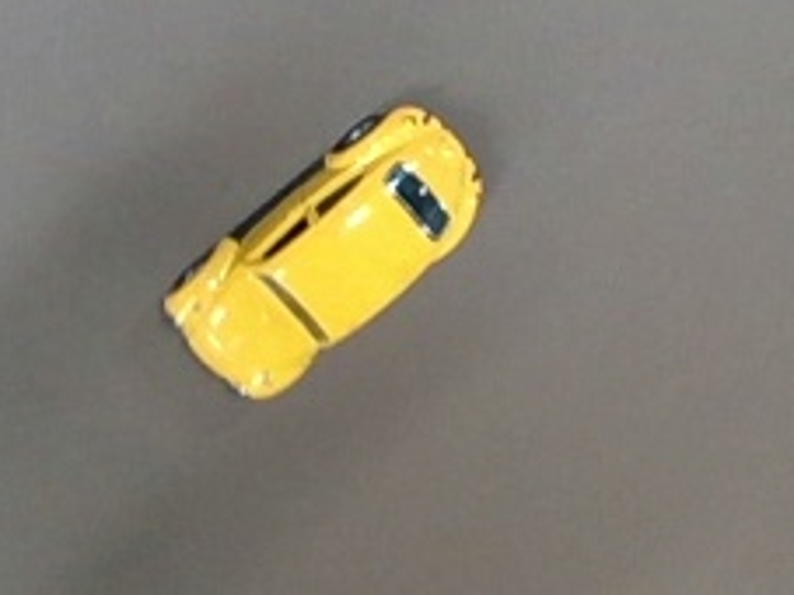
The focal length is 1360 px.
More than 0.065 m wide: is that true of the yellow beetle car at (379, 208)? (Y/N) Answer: N
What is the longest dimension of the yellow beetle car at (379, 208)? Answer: Approx. 0.106 m
